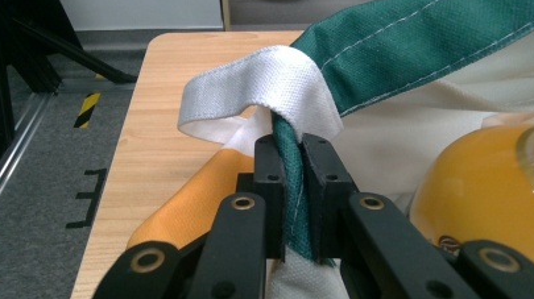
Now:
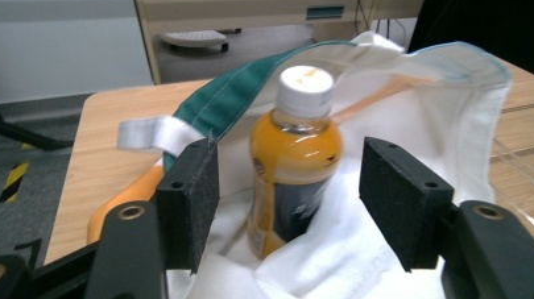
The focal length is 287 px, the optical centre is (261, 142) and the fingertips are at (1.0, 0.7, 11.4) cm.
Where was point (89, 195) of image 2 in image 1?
[143, 173]
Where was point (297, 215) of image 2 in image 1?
out of view
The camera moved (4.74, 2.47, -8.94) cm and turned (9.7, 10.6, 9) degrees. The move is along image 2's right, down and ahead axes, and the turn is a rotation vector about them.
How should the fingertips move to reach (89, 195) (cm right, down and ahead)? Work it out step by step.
In image 1: (143, 173)
Lens distortion: small
With the camera's turn undone = (143, 173) rotated by (-9.7, -10.6, -9) degrees = (80, 255)
Disparity in y = 255 − 195 = 60 px
Pixels from centre = 255 − 142 = 113 px
Depth = (focal length × move down − pixels from centre × move ahead) ÷ disparity = (287 × 2.47 − 113 × (-8.94)) ÷ 60 = (708.89 − (-1010.22)) ÷ 60 = 1719.11 ÷ 60 = 28.7 cm
Right of the camera ≈ -17.4 cm
Down from the camera ≈ 5.4 cm
Offset = (right, down, depth) − fingertips = (-17.4, 5.4, 28.7) − (1.0, 0.7, 11.4) = (-18.4, 4.7, 17.3) cm
Would the fingertips close on that exact spot? no
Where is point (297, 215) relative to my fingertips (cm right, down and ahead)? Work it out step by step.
In image 1: out of view, so can't triangulate
Depth by eye ≈ 19.8 cm
Right of the camera = (x − centre x) × depth ÷ focal length = (297 − 261) × 19.8 ÷ 287 = 2.5 cm
Down from the camera = (y − centre y) × depth ÷ focal length = (215 − 142) × 19.8 ÷ 287 = 5.0 cm
Offset = (right, down, depth) − fingertips = (2.5, 5.0, 19.8) − (1.0, 0.7, 11.4) = (1.5, 4.3, 8.4) cm
Would the fingertips close on that exact spot? no
